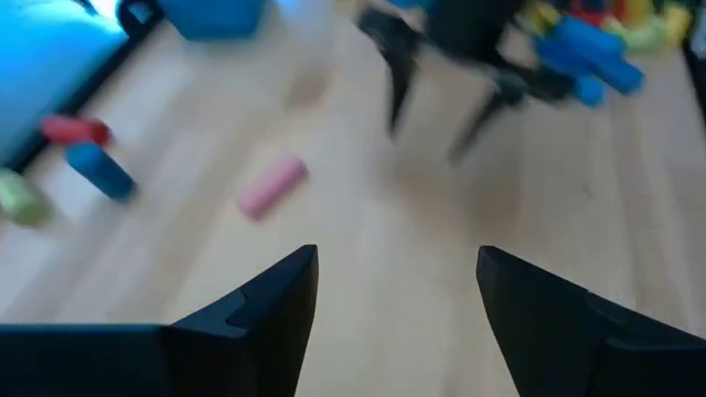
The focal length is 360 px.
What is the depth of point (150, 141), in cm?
41.0
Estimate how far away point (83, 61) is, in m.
0.48
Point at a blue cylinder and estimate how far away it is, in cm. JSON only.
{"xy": [89, 160], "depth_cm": 32.4}
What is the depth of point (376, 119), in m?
0.41
